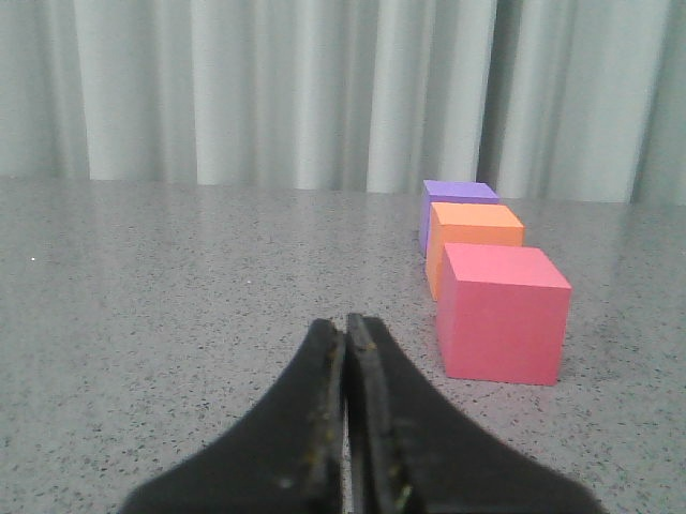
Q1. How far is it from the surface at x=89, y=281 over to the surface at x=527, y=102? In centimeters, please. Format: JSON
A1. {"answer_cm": 54.9}

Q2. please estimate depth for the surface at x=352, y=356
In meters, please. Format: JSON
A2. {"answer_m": 0.107}

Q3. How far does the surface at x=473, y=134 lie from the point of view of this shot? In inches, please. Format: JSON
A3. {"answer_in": 27.2}

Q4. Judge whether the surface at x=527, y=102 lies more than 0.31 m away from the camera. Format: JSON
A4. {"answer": true}

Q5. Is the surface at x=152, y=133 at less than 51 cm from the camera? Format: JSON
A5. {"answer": false}

